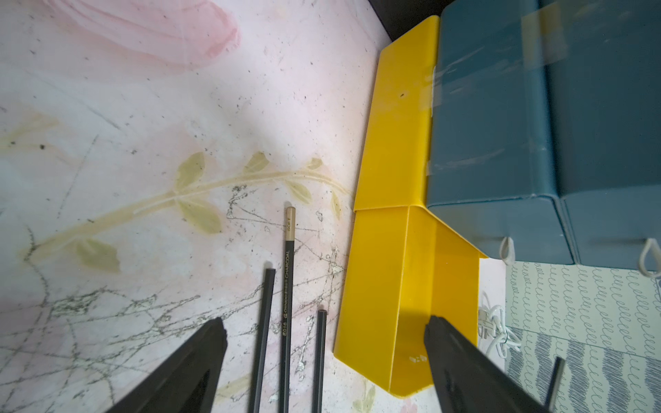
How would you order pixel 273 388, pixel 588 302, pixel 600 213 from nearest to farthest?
pixel 600 213 → pixel 273 388 → pixel 588 302

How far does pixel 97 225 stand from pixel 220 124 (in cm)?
8.6

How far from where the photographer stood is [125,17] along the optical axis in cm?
13.0

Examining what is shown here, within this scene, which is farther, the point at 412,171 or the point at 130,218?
the point at 412,171

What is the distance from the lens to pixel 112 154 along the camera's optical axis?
0.121 metres

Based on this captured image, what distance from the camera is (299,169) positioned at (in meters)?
0.202

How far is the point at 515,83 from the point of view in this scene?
15.6 centimetres

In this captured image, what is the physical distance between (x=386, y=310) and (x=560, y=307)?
73.4cm

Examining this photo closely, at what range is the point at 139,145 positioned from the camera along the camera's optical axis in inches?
5.08

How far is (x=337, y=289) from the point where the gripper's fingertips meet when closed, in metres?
0.127

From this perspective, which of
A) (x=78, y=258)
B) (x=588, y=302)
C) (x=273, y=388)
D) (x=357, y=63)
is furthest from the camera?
(x=588, y=302)

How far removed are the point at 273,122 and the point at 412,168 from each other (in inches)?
4.74

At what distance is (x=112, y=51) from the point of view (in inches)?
4.91

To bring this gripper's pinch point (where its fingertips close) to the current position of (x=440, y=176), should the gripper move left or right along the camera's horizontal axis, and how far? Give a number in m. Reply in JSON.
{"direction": "right", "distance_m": 0.087}

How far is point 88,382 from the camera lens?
108 millimetres

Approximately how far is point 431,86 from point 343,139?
0.302ft

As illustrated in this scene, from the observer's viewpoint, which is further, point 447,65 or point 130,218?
point 447,65

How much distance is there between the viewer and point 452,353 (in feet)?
0.254

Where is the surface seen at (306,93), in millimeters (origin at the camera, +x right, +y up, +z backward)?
(-18, 94, -215)

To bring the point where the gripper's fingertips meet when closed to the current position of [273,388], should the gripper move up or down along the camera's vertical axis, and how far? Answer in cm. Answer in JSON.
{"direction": "down", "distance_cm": 7.7}

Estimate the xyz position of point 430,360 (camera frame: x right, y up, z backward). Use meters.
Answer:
(0.042, -0.060, -0.093)

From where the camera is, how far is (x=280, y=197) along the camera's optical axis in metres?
0.187

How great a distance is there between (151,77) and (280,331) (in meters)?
0.178

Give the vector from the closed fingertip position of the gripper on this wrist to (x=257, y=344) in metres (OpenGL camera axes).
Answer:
(-0.048, -0.043, -0.067)

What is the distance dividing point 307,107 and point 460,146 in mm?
131

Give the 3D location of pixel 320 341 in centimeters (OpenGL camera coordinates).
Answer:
(-0.5, -11.1, -19.5)
